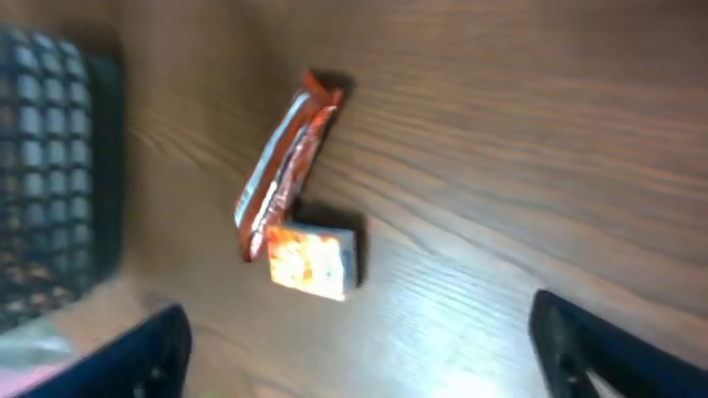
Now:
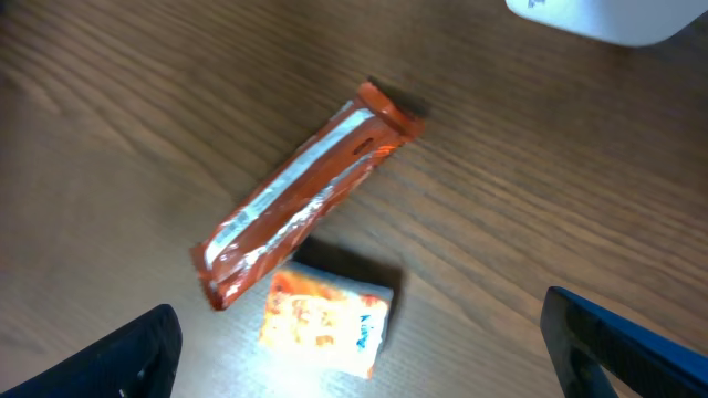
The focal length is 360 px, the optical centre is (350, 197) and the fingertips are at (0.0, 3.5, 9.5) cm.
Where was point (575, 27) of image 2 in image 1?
out of view
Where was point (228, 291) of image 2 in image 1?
[252, 247]
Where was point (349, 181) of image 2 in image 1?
[302, 151]
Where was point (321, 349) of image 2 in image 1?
[306, 281]
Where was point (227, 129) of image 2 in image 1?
[238, 135]
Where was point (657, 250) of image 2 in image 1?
[571, 152]
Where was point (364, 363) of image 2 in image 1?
[336, 289]
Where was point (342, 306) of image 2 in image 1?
[309, 246]
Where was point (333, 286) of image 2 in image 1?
[301, 232]
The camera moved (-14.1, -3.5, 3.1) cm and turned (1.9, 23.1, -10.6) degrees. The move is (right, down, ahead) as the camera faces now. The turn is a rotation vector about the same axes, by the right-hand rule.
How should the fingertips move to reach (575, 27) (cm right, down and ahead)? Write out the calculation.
Match in image 1: out of view, so can't triangulate
Depth: about 20.6 cm
Right of the camera: about 13.0 cm
Down from the camera: about -9.9 cm
Offset = (right, down, depth) - fingertips = (13.0, -9.9, 20.6) - (0.0, 3.5, 9.5) = (13.0, -13.4, 11.1) cm
Would the fingertips close on that exact spot? no
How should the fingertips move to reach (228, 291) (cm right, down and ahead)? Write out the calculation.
Match in image 1: (252, 247)
Lens distortion: small
With the camera's turn undone = (252, 247) rotated by (-1.9, -23.1, 10.6) degrees = (53, 233)
Parallax in x = 53 - 228 = -175 px
Pixels from centre = 53 - 350 = -297 px
Depth = (focal length * move right - pixels from centre * move ahead) / parallax = (360 * (-14.1) - (-297) * 3.1) / (-175) = (-5076 - (-920.7)) / (-175) = -4155.3 / (-175) = 23.7 cm
Right of the camera = (x - centre x) * depth / focal length = (228 - 350) * 23.7 / 360 = -8.0 cm
Down from the camera = (y - centre y) * depth / focal length = (291 - 197) * 23.7 / 360 = 6.2 cm
Offset = (right, down, depth) - fingertips = (-8.0, 6.2, 23.7) - (0.0, 3.5, 9.5) = (-8.0, 2.7, 14.2) cm
Would the fingertips close on that exact spot? no
